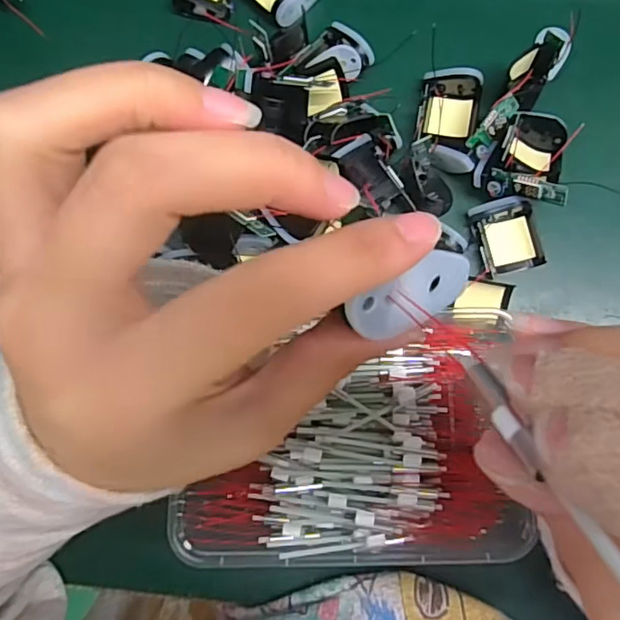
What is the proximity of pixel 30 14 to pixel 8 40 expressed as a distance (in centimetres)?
2.2

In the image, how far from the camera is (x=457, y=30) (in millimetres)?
341

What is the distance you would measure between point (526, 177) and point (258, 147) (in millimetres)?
232

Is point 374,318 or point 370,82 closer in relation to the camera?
point 374,318

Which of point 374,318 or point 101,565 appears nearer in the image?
point 374,318

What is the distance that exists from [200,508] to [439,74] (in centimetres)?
26.9

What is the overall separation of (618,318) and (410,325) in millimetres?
237

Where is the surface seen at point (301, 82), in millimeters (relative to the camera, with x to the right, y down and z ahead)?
(-3, -136, 318)

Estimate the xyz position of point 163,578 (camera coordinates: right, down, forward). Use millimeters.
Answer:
(-75, 139, 342)

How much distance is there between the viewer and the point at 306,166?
0.109m

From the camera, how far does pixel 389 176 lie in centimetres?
31.5

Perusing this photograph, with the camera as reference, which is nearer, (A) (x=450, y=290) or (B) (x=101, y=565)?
(A) (x=450, y=290)

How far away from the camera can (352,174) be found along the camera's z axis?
1.027 ft

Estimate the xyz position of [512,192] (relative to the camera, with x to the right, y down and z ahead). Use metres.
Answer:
(0.115, -0.068, 0.301)

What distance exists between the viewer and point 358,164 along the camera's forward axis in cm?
31.4

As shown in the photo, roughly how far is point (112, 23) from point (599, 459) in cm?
39.3

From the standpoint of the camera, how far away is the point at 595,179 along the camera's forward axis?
0.326 meters

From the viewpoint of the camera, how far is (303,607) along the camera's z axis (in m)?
0.314

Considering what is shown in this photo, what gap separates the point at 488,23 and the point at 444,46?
1.29 inches

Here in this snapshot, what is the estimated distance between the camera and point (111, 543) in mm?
348

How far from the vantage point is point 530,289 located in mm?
323
